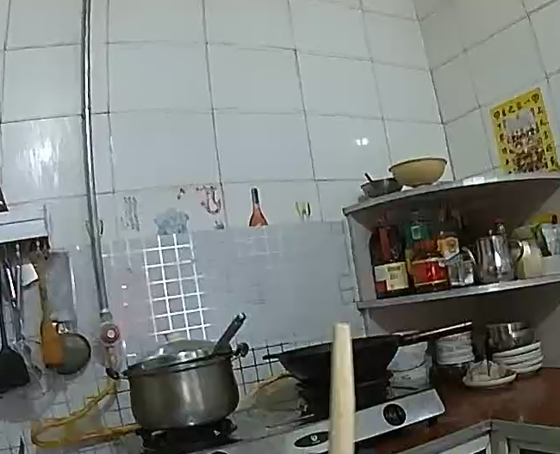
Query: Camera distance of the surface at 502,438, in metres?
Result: about 1.09 m
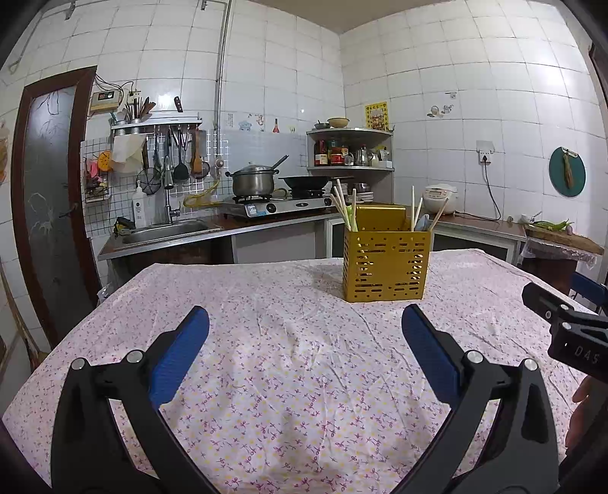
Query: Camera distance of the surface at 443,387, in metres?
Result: about 0.06 m
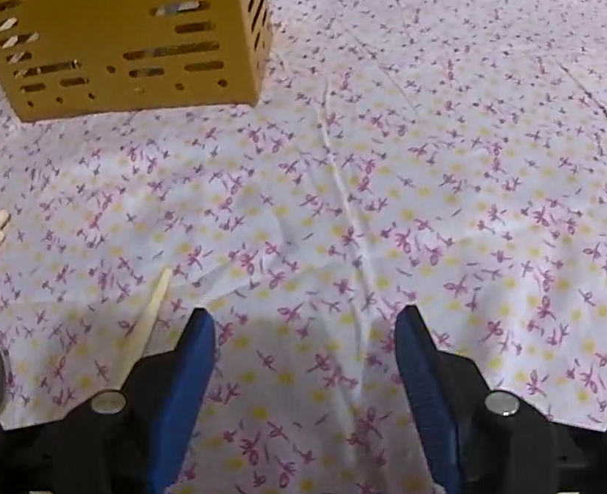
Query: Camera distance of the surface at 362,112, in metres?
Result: about 0.20 m
